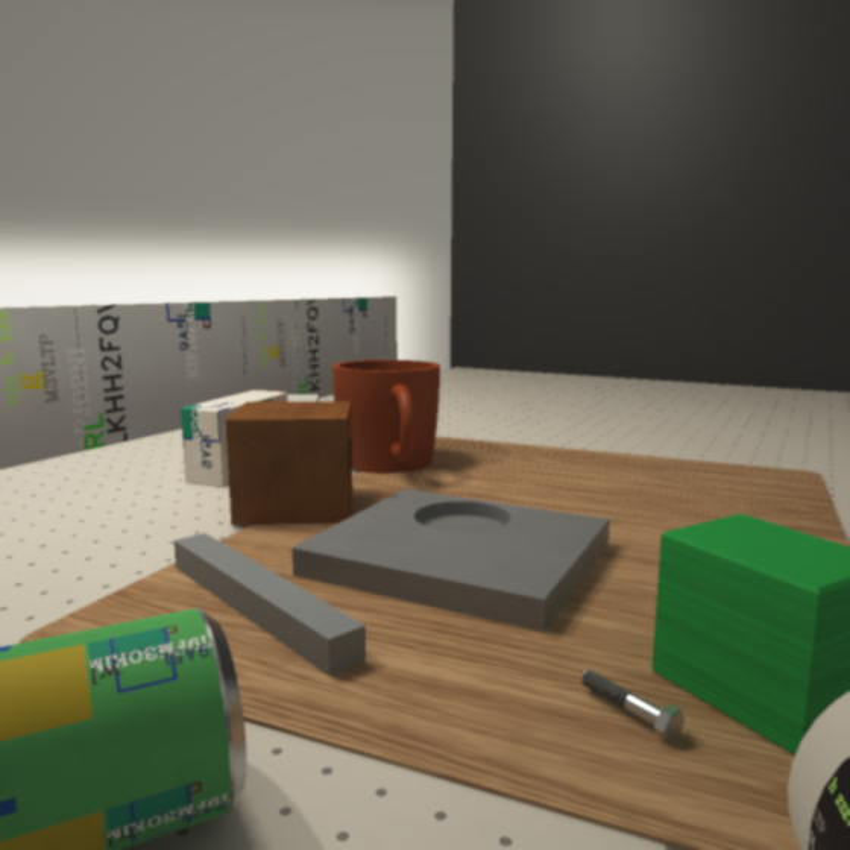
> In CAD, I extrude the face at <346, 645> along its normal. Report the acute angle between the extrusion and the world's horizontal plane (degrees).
0°.
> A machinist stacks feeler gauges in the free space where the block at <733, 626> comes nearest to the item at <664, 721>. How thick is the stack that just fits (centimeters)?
1.9 cm.
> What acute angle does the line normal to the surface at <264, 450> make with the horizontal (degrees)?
0°.
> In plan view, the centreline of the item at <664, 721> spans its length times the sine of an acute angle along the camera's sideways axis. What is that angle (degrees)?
37°.
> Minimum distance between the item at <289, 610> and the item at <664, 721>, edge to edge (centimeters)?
7.8 cm.
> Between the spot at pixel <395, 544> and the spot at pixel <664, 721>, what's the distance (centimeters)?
15.8 cm.
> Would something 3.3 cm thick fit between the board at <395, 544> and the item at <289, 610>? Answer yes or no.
No.
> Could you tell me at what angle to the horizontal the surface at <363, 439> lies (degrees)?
84°.
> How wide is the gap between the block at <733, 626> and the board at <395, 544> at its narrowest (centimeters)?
4.5 cm.
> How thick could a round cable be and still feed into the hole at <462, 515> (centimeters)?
5.2 cm.
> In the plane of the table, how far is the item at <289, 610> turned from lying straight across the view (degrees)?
48°.
